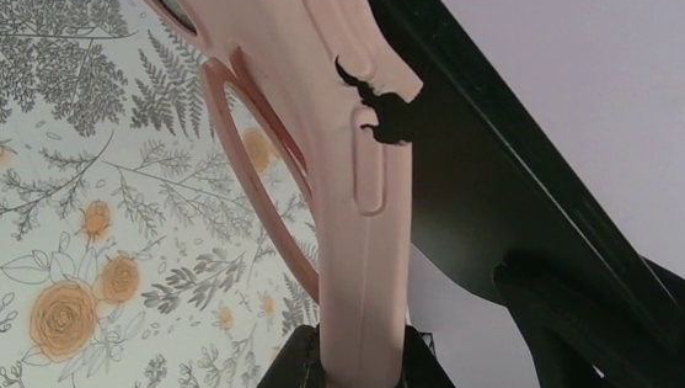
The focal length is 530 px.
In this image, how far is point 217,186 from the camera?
16.16 inches

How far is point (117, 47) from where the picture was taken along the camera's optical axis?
0.331 metres

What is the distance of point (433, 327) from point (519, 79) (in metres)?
0.398

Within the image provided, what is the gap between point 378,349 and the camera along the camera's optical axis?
0.072m

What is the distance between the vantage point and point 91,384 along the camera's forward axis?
299 millimetres

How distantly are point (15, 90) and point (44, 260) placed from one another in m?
0.089

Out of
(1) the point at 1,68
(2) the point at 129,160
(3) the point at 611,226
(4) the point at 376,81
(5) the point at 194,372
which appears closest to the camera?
(4) the point at 376,81

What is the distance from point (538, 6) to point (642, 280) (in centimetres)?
64.9

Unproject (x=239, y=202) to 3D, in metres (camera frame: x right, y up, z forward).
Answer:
(-0.084, -0.007, 0.435)

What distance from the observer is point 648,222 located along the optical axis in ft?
2.248

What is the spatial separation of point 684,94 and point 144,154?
621 millimetres

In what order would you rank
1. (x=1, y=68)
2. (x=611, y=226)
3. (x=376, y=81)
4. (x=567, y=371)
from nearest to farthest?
(x=376, y=81) → (x=611, y=226) → (x=567, y=371) → (x=1, y=68)

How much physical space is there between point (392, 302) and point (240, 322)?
37.3 cm

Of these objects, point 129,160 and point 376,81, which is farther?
point 129,160

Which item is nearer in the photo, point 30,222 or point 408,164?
point 408,164

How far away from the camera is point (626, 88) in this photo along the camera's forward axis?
2.140ft

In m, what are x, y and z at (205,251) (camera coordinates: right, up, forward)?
(-0.100, -0.042, 0.393)

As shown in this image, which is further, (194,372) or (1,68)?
(194,372)

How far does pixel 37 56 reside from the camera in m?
0.281

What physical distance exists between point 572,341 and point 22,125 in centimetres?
27.4

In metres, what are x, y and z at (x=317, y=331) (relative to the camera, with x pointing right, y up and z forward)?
(-0.004, -0.022, 0.087)

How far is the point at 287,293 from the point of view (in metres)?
0.488

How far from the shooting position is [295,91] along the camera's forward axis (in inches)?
2.45
